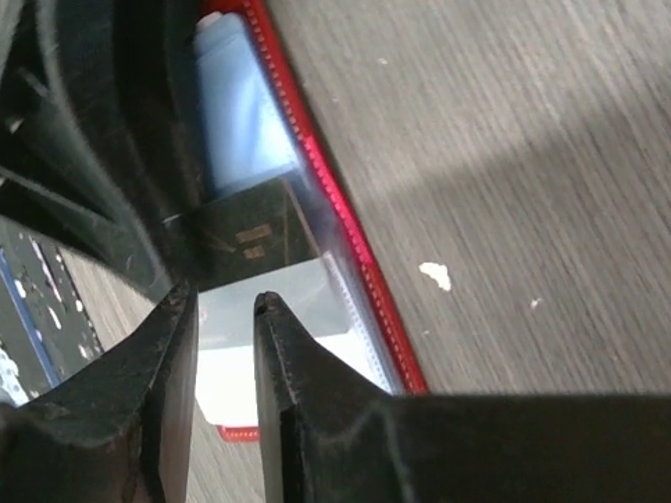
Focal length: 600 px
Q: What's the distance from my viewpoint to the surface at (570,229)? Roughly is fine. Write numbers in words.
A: sixteen centimetres
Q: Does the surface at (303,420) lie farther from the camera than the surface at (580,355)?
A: no
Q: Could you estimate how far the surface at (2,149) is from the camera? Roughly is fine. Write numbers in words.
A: sixteen centimetres
